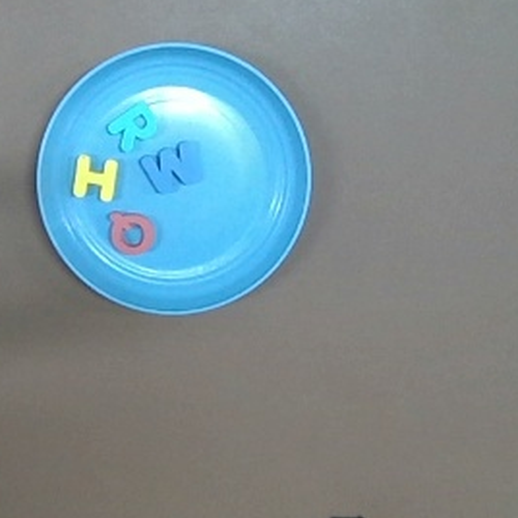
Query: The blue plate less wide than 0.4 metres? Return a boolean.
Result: True
